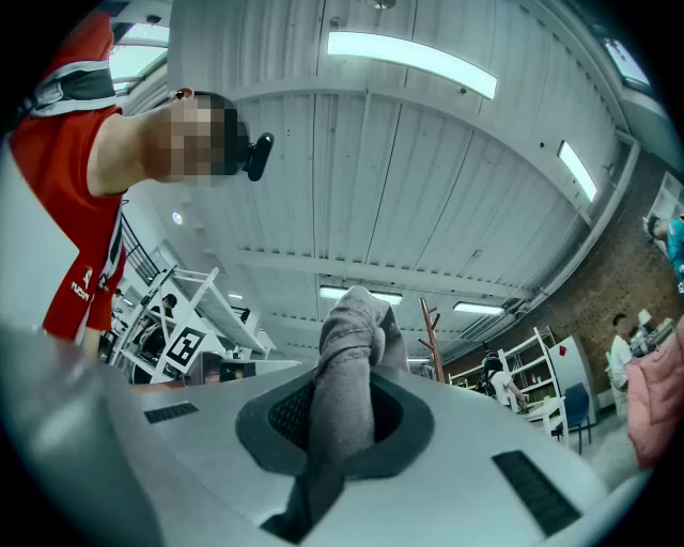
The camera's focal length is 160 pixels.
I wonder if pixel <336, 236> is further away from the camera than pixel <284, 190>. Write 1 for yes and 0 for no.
1
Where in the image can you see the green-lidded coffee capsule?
I don't see any green-lidded coffee capsule in this image.
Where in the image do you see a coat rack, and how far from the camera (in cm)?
<433, 343>, 66 cm
